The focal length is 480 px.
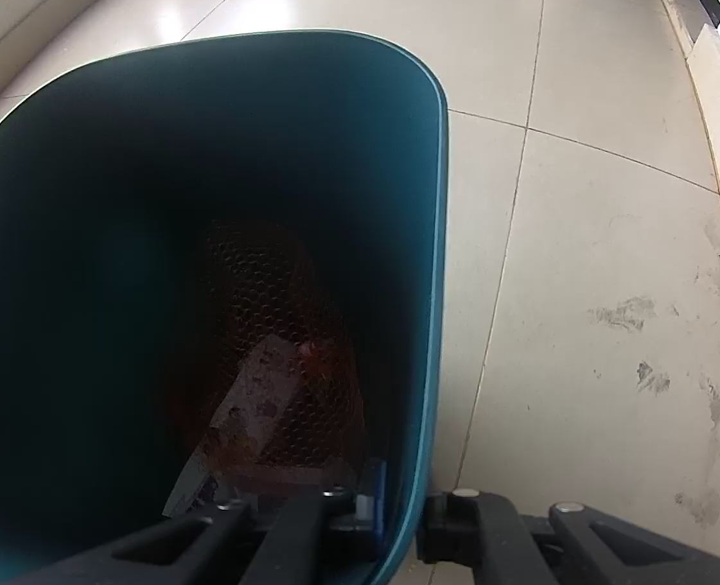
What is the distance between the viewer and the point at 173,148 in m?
0.211

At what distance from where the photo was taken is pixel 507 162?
496 millimetres

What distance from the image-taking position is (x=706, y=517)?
11.72 inches

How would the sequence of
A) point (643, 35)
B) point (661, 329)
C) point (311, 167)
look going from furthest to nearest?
point (643, 35)
point (661, 329)
point (311, 167)

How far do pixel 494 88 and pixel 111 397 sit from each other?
55.0 cm

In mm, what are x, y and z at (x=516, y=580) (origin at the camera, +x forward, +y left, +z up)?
(57, -22, -41)

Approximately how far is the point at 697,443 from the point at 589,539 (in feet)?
1.241

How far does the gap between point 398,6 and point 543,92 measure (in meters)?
0.307

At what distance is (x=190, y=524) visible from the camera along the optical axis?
0.257ft

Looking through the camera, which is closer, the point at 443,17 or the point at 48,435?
the point at 48,435

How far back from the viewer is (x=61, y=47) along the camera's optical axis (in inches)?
30.65

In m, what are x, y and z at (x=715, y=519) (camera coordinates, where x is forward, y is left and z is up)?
(0.295, -0.307, -0.188)

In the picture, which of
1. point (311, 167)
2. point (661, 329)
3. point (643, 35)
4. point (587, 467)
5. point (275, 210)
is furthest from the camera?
point (643, 35)

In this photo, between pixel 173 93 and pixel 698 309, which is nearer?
pixel 173 93

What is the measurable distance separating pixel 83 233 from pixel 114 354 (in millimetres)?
72

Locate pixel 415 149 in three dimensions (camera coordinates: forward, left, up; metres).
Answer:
(0.151, -0.017, 0.047)

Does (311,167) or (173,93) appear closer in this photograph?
(173,93)

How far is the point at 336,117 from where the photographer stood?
0.590ft

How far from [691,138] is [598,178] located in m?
0.210

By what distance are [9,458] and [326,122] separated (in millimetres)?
201

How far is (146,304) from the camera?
10.64 inches

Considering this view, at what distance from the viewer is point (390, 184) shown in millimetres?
179

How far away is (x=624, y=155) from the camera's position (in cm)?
50.1
